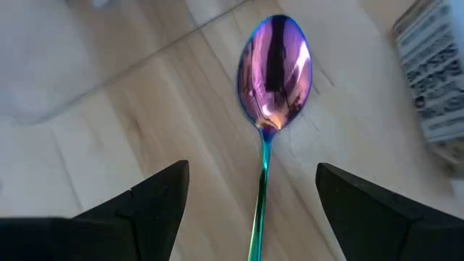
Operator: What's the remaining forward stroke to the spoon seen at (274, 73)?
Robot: Approximately 0.03 m.
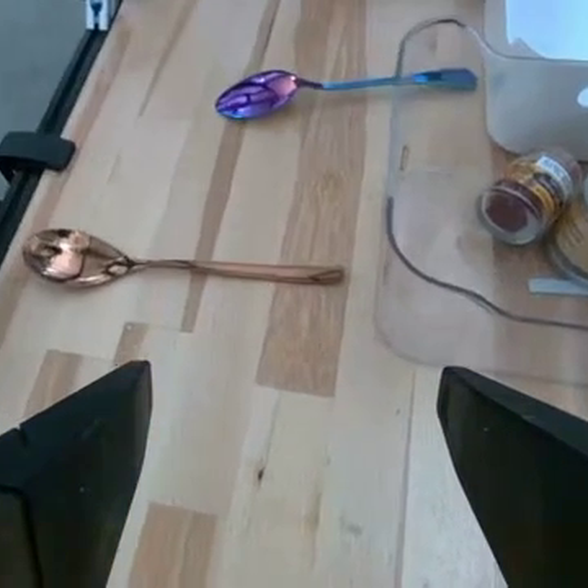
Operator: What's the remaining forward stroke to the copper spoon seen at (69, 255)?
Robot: Approximately 0.22 m.
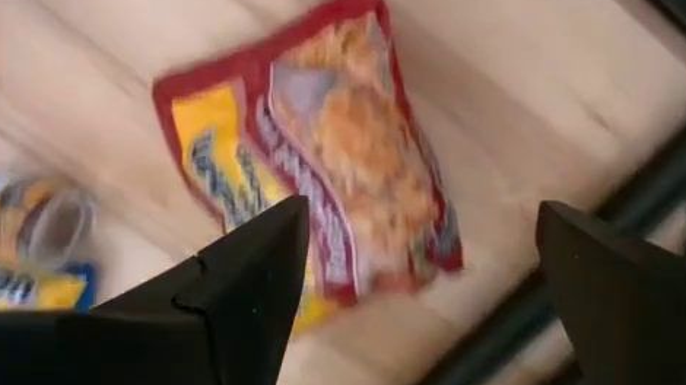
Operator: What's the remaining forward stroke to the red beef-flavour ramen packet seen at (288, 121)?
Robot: Approximately 0.08 m.
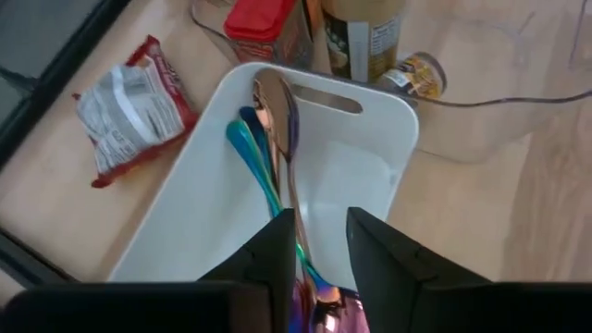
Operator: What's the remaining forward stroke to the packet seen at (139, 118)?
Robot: Approximately 0.19 m.
